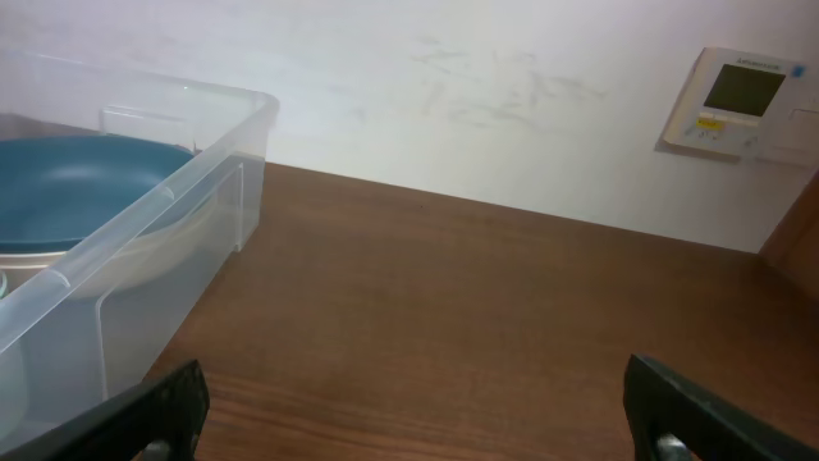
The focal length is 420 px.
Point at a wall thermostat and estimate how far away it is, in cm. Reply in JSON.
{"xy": [746, 114], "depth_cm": 53.3}
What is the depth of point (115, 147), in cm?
41.7
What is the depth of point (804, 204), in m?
0.582
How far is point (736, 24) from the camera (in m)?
0.498
